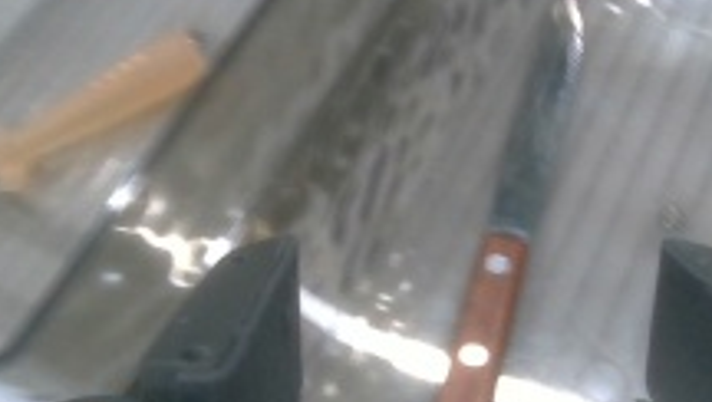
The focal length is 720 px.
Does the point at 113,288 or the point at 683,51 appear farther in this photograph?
the point at 683,51

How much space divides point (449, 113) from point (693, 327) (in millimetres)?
145

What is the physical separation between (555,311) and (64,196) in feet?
0.541

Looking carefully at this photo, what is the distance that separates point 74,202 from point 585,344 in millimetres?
170

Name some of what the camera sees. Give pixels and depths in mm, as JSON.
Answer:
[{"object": "knife", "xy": [482, 334], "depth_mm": 195}]

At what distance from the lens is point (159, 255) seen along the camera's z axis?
167 mm

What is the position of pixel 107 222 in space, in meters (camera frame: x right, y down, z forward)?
(-0.050, 0.005, 0.148)

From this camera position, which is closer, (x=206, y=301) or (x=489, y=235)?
(x=206, y=301)

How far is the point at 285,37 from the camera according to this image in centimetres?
18.2

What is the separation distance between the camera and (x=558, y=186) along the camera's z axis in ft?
0.715

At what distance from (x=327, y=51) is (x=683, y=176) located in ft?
0.372

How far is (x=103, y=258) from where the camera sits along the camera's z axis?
151 millimetres

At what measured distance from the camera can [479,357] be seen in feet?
0.630

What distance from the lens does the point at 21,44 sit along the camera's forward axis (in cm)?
28.7

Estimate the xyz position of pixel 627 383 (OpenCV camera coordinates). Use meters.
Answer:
(0.074, 0.049, 0.186)

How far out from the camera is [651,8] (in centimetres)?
24.6

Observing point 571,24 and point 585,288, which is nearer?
point 585,288

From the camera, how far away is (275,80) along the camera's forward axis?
0.608ft
